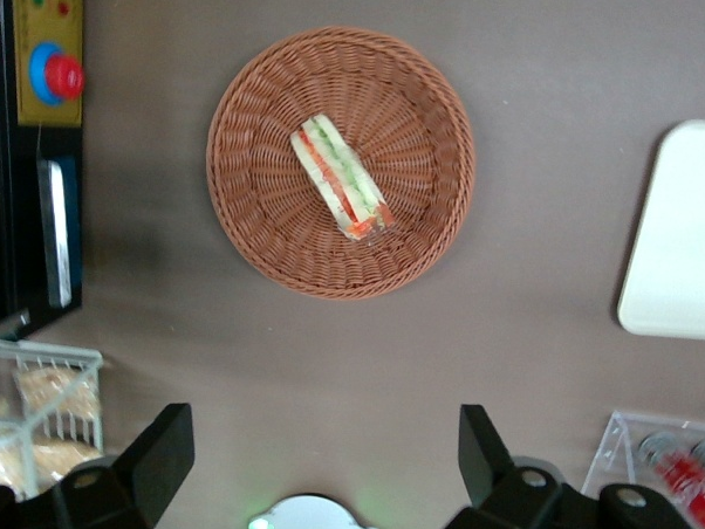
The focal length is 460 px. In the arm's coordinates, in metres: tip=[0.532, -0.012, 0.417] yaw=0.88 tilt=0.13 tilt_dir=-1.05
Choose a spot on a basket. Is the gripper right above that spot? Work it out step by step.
Basket: at (392, 107)
Spot straight below the gripper: (363, 231)
Offset right in the picture ~ 0.031 m
Offset up in the picture ~ 0.121 m
Picture right, in the arm's axes = (cos(yaw), sin(yaw)) = (cos(0.88), sin(0.88)) = (0.637, 0.771)
Picture up, in the arm's axes = (-sin(yaw), cos(yaw)) = (-0.771, 0.637)
Move = offset right * picture right + offset up * picture up = 0.031 * (0.637, 0.771) + 0.121 * (-0.771, 0.637) = (-0.074, 0.101) m
Target = tip + move = (0.532, -0.012) + (-0.074, 0.101) = (0.458, 0.089) m
Distance to move = sqrt((-0.074)**2 + 0.101**2) = 0.125 m
Lined up (within 0.02 m)? 0.125 >= 0.02, so no
